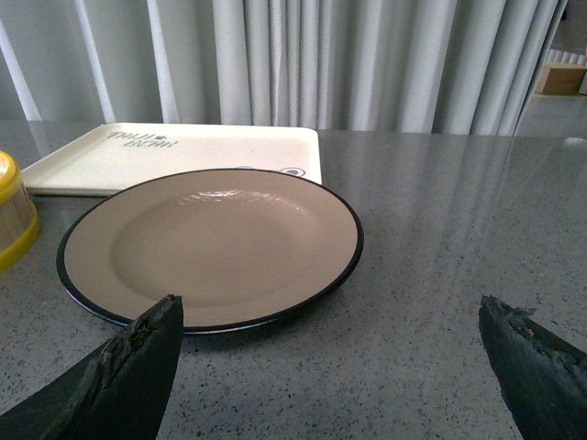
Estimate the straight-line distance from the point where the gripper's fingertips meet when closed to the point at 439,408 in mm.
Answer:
158

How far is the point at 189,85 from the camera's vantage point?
682 millimetres

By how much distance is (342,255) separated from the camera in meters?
0.265

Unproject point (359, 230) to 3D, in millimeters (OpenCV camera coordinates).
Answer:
(52, 5, 286)

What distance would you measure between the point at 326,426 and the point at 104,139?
604 millimetres

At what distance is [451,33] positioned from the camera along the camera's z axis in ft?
2.073

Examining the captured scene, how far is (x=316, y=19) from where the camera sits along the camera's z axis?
0.598 m

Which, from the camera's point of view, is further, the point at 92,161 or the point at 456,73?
the point at 456,73

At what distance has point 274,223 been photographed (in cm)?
34.5

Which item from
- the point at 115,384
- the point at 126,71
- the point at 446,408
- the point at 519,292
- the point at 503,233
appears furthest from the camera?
the point at 126,71

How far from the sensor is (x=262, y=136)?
643 millimetres

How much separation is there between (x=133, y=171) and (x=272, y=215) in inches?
10.47

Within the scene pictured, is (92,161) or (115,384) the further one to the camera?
(92,161)

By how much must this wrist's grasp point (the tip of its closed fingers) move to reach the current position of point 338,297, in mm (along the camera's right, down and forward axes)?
(28, 36, 192)

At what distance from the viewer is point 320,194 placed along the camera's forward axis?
1.132 feet

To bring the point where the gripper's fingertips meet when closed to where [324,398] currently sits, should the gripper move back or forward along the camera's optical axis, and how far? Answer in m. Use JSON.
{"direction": "forward", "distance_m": 0.114}

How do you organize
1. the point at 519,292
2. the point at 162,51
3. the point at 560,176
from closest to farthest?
the point at 519,292, the point at 560,176, the point at 162,51

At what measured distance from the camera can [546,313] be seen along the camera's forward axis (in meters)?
0.281

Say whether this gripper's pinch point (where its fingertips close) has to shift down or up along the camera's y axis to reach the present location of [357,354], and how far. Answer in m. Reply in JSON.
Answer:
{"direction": "down", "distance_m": 0.064}

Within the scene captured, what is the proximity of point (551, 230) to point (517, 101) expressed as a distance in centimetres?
38.0

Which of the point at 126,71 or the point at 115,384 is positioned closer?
the point at 115,384

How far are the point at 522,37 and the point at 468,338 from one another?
0.580 m

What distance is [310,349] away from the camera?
0.806ft

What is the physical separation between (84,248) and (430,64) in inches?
24.61

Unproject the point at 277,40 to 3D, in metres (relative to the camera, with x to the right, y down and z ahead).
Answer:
(-0.028, -0.312, 0.616)

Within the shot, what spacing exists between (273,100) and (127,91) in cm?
28.0

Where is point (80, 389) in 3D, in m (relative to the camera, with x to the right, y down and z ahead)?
(-0.038, 0.029, 0.064)
